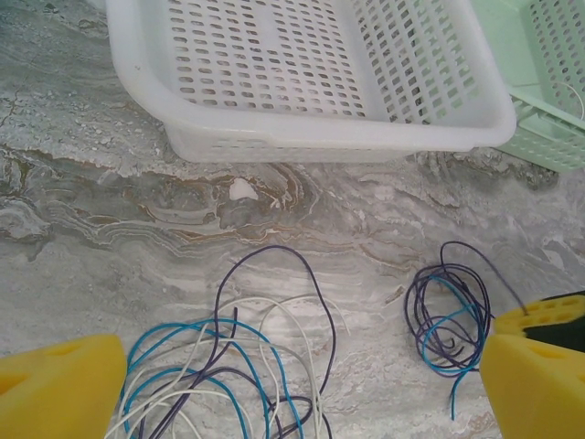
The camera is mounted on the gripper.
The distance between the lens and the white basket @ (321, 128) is 18 centimetres.
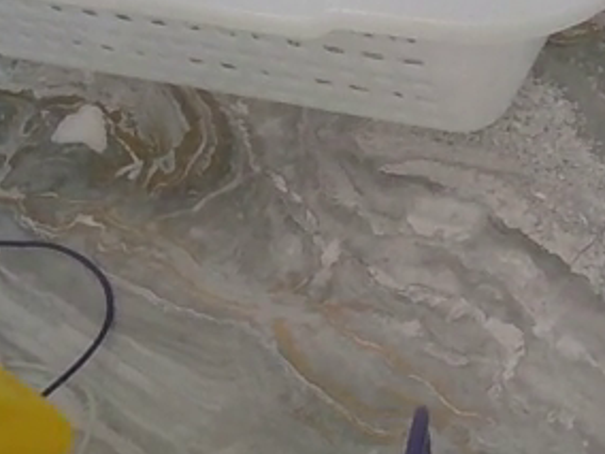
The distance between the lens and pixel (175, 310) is 27 centimetres.
